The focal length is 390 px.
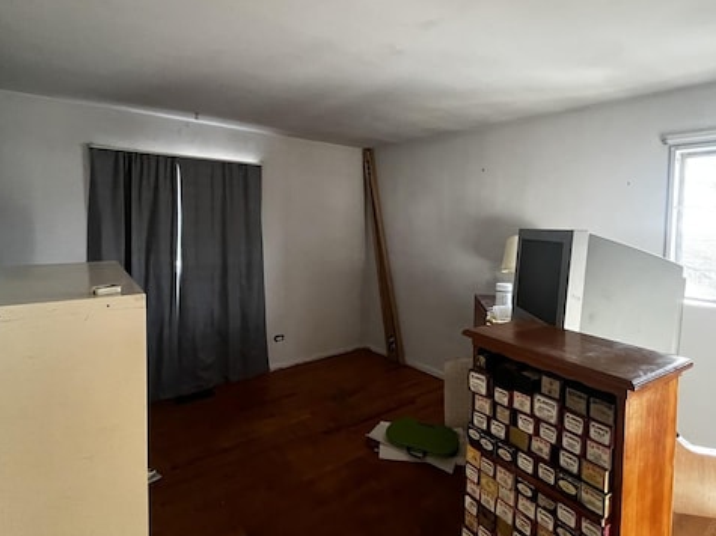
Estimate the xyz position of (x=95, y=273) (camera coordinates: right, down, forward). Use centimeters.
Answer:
(-94, 1, 135)

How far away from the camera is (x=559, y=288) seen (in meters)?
1.26

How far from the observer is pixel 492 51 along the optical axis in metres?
1.81

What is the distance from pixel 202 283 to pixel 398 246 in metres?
2.01

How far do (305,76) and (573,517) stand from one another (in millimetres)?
2129

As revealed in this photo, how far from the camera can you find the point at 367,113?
287cm

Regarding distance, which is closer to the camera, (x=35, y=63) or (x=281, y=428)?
(x=35, y=63)

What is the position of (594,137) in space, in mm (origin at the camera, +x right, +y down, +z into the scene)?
(1611, -908, 2701)

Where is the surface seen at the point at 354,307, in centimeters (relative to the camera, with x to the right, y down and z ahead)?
(-5, 44, 455)

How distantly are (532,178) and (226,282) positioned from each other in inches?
105

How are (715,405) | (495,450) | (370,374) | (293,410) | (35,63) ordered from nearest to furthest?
(495,450), (35,63), (715,405), (293,410), (370,374)

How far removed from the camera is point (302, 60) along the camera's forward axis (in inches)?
73.5

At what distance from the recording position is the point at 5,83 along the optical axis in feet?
7.10

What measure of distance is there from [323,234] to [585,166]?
2.42m

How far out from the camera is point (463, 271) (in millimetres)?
3619

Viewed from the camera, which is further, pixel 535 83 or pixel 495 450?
pixel 535 83

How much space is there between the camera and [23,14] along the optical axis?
137 cm

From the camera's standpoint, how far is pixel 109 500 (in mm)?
1020

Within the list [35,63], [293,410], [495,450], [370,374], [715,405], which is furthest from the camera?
[370,374]

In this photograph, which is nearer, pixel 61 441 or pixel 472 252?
pixel 61 441

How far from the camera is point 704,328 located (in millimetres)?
2411

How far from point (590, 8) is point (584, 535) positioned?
1.67 metres

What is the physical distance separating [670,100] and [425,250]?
2121 millimetres
